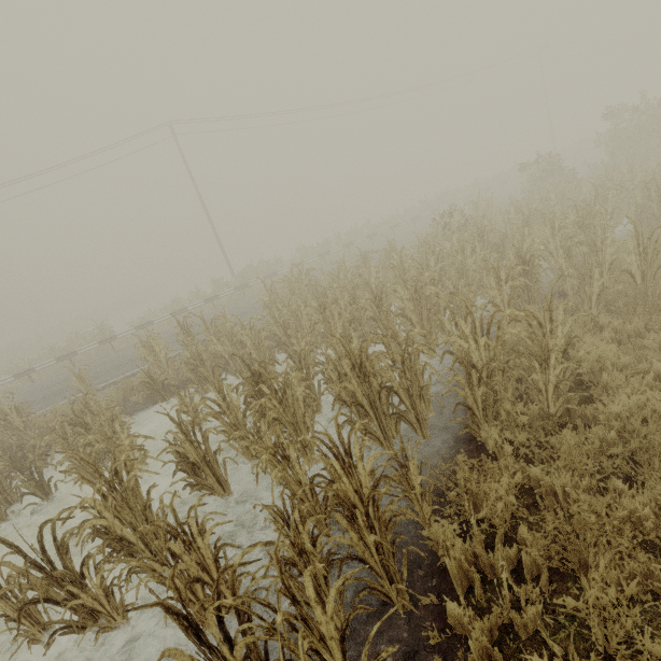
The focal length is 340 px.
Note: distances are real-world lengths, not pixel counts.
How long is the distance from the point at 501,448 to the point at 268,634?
325cm

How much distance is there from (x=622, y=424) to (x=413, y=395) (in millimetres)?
2259

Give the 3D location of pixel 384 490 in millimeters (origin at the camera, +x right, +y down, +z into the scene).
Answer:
(425, 1257, 2691)

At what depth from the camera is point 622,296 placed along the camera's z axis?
5659mm

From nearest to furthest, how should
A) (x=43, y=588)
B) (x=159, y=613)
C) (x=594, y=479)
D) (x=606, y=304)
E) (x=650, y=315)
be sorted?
(x=594, y=479) < (x=43, y=588) < (x=159, y=613) < (x=650, y=315) < (x=606, y=304)

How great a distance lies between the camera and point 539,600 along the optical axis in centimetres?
277

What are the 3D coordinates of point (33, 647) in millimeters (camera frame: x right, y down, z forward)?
(-3742, 3999, 4290)

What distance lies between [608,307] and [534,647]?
5481 millimetres

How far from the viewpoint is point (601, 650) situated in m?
2.32

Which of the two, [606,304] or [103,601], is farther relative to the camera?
[606,304]

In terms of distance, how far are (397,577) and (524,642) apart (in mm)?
984

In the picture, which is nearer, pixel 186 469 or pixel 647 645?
pixel 647 645

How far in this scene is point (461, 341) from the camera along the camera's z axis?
4464mm

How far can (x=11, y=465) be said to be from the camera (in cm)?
668

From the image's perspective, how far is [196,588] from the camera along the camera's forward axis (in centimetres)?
334

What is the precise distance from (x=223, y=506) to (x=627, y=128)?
75.8ft

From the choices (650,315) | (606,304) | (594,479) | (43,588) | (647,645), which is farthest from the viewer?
(606,304)

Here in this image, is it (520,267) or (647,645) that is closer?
(647,645)

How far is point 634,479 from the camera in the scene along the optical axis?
3.28 m

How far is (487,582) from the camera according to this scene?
300cm

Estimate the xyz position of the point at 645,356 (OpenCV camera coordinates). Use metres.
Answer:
(4.37, 0.37, 4.79)

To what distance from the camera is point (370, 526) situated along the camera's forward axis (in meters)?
2.79
